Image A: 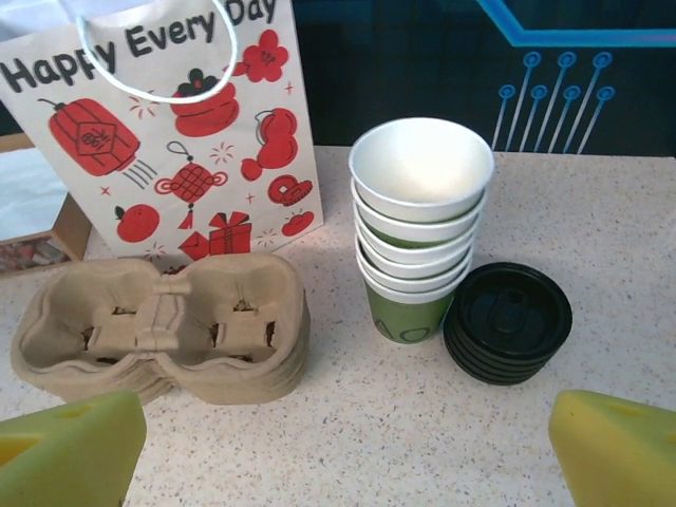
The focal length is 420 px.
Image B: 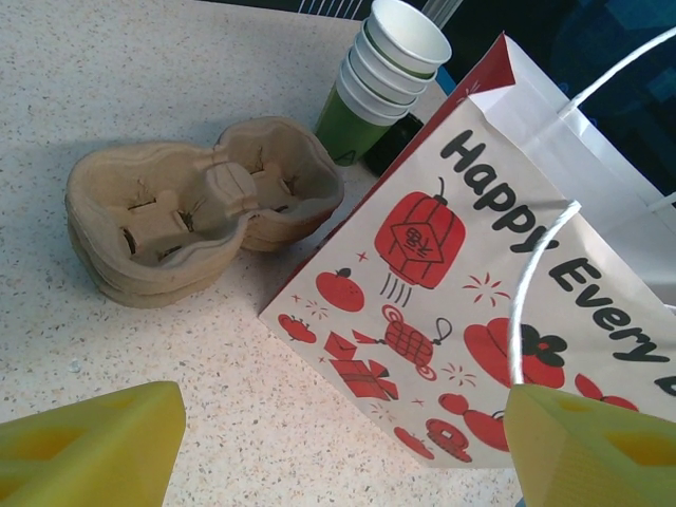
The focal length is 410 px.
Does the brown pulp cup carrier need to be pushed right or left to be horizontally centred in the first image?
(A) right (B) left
(A)
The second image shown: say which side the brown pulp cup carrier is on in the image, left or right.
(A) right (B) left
(B)
